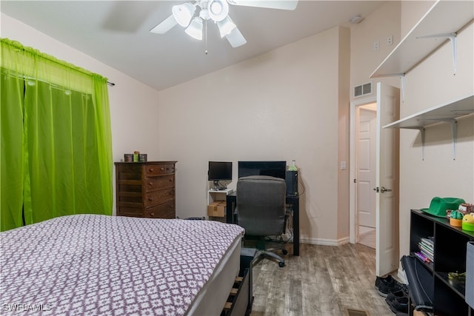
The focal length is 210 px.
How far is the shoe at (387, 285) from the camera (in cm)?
195.4
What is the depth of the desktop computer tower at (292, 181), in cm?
295.1
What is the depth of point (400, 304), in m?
1.698
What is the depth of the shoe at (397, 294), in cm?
183.1
